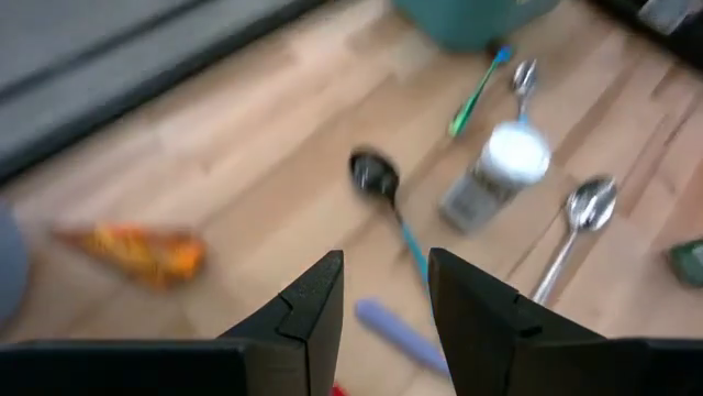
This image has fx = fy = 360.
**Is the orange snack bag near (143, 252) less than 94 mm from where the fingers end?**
No

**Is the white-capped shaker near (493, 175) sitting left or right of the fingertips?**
Going by the photo, right.

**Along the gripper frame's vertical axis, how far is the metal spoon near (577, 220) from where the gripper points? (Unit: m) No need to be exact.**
Shift 0.08 m down.

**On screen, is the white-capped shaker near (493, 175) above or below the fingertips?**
The white-capped shaker near (493, 175) appears above the fingertips in the shot.

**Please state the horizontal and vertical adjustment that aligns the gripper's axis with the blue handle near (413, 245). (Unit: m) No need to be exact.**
You'd move 0.04 m right and 0.09 m down.

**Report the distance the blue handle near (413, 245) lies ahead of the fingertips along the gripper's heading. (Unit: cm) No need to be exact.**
That'd be 19 cm.

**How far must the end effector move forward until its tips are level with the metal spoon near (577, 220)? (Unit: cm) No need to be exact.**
Close to 22 cm.

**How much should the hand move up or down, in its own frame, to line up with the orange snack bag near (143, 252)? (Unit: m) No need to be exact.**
You'd move 0.05 m down.

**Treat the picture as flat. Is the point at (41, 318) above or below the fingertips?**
The point at (41, 318) appears below the fingertips in the picture.

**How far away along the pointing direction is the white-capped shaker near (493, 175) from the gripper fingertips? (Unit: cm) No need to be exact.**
15 cm.

